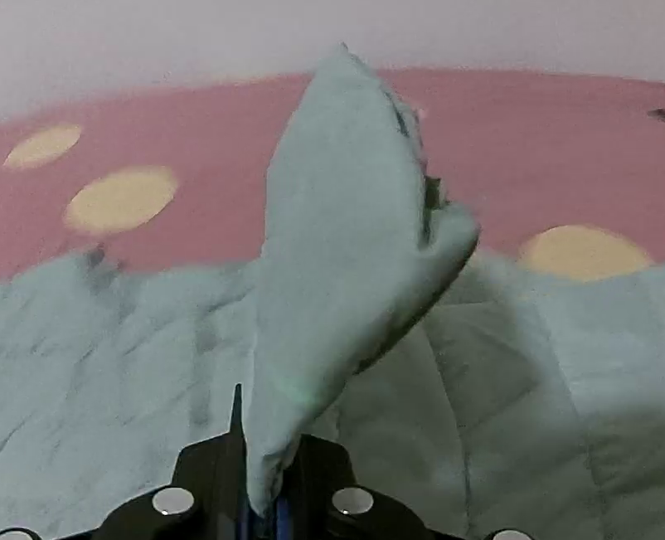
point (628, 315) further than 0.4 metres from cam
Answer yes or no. No
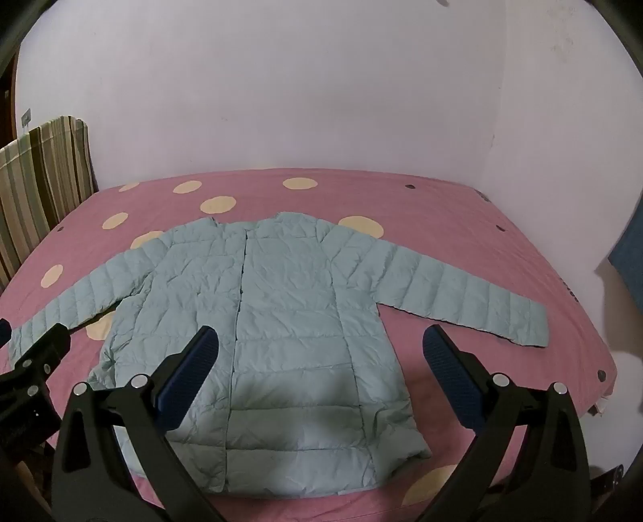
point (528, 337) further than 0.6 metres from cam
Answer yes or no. No
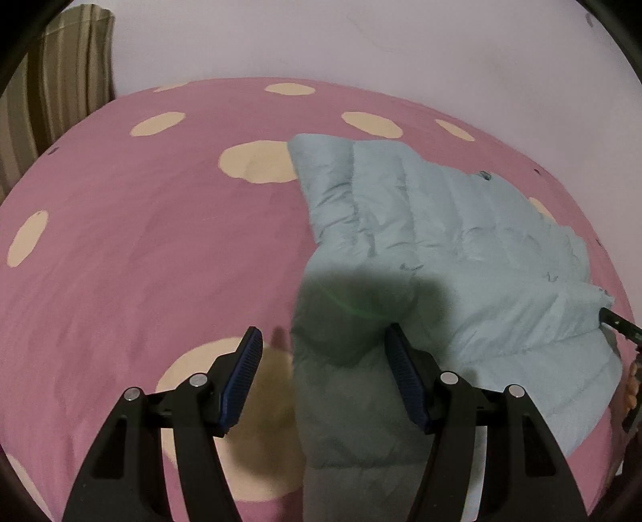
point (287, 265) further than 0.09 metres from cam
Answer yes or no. Yes
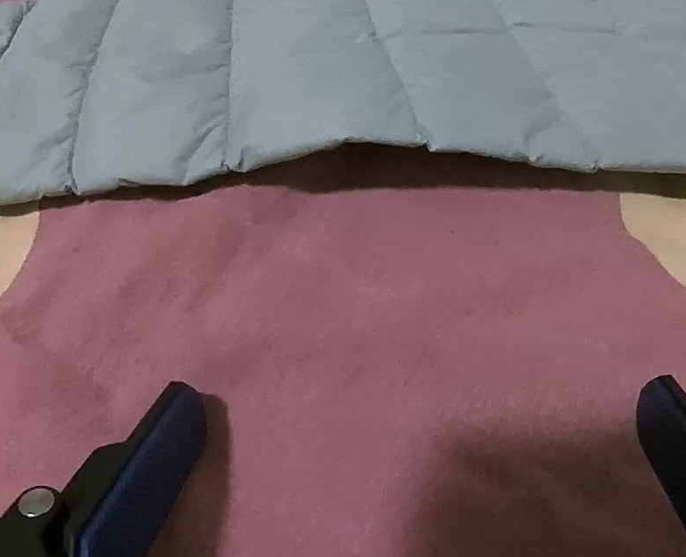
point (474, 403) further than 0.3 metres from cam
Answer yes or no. No
